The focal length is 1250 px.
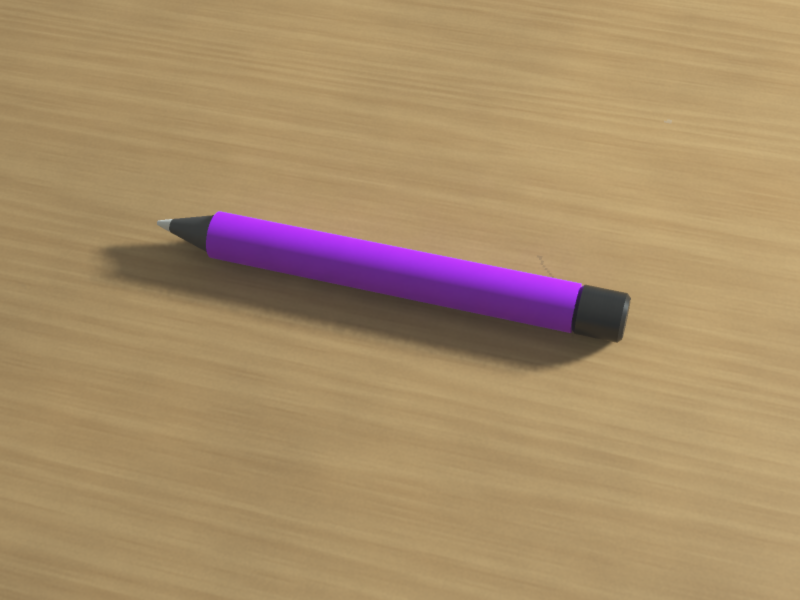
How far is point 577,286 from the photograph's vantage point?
0.30 meters

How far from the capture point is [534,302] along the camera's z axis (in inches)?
11.97

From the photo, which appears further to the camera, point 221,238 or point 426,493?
point 221,238

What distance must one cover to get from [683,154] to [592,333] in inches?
2.76

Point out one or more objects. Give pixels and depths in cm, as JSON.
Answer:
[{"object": "marker", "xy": [409, 274], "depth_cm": 31.1}]

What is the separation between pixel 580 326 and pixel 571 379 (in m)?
0.01

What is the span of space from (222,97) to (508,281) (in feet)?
0.37

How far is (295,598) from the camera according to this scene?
27.5 cm

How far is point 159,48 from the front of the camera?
381 millimetres

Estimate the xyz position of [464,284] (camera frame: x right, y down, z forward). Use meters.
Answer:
(0.016, -0.004, 0.308)

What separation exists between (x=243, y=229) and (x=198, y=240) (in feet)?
0.04

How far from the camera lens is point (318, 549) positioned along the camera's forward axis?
28.1cm

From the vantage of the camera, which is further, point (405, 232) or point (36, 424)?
point (405, 232)

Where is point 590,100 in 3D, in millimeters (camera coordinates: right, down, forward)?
(55, -57, 358)

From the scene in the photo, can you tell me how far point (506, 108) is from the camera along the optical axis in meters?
0.36

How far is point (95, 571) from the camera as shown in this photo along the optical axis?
0.922 ft

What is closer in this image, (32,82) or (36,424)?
(36,424)

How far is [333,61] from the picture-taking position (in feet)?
1.23
